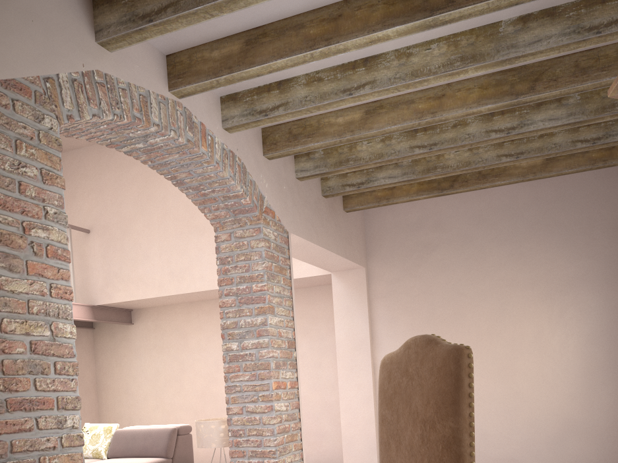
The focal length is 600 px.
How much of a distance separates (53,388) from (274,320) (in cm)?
205

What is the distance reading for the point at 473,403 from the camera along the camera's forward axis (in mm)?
1910

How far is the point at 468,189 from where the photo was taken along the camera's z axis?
18.2ft

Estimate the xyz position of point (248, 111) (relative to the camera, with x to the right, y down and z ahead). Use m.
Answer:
(-0.37, -0.70, 4.01)

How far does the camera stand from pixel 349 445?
19.8ft

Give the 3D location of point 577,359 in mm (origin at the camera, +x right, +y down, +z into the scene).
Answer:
(2520, 1163, 5407)

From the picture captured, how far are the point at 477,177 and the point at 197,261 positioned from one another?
3450 millimetres

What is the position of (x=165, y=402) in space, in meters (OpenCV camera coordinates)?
(-1.98, 2.28, 7.97)

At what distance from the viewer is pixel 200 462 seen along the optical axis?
7.57m

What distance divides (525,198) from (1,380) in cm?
501

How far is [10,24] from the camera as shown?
8.74ft

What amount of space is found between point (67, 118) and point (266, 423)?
2.27m

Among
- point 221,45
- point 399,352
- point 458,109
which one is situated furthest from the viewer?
point 458,109

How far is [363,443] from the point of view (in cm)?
598

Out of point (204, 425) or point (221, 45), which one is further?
point (204, 425)

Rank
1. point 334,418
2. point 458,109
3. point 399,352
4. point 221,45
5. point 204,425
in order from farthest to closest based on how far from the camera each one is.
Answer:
point 334,418
point 204,425
point 458,109
point 221,45
point 399,352

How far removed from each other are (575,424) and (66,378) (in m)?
4.65

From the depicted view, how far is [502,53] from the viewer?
3427 mm

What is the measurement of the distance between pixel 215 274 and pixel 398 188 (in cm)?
254

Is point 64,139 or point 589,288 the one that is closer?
point 589,288

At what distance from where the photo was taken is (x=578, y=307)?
5.51m

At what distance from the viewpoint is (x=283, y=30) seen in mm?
3353

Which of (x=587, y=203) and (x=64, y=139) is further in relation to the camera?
(x=64, y=139)
